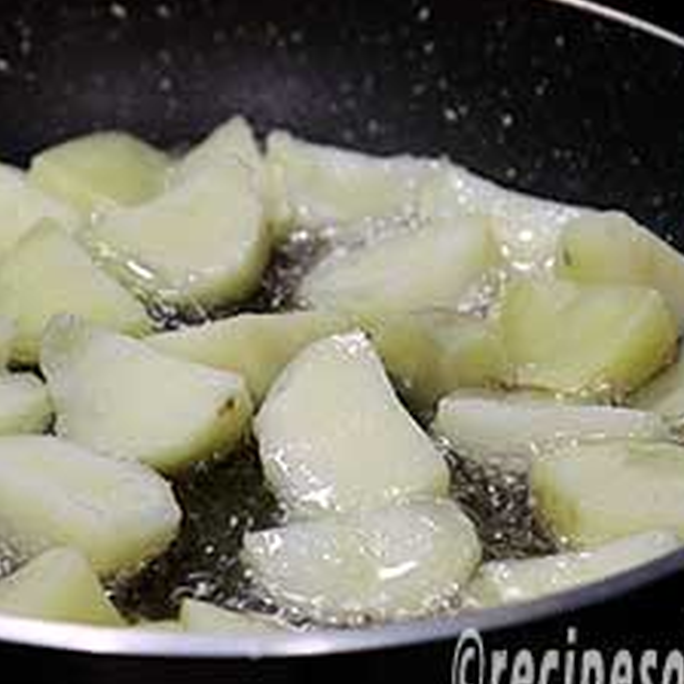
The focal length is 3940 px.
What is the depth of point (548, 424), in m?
0.802
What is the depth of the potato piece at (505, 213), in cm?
87.6
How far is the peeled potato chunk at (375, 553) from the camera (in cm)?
75.8
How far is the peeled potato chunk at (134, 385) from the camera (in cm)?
79.6
